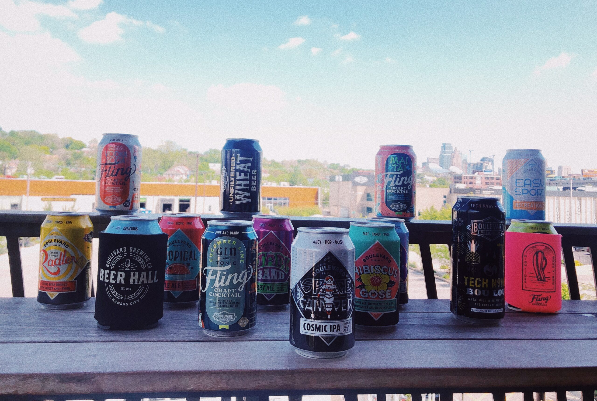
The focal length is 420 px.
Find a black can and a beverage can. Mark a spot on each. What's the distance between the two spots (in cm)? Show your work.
Black can: at (477, 260), depth ~ 50.7 cm
Beverage can: at (65, 260), depth ~ 53.3 cm
Difference across the image ~ 51.1 cm
Depth difference = 53.3 - 50.7 = 2.6 cm
Straight-line distance = sqrt(difference across the image**2 + depth difference**2) = sqrt(51.1**2 + 2.6**2) = 51.2 cm
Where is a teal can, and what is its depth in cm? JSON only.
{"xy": [376, 274], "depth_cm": 47.1}
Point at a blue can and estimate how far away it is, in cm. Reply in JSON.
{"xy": [228, 278], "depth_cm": 43.9}
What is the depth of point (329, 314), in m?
0.39
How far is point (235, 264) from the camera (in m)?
0.44
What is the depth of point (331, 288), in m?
0.39
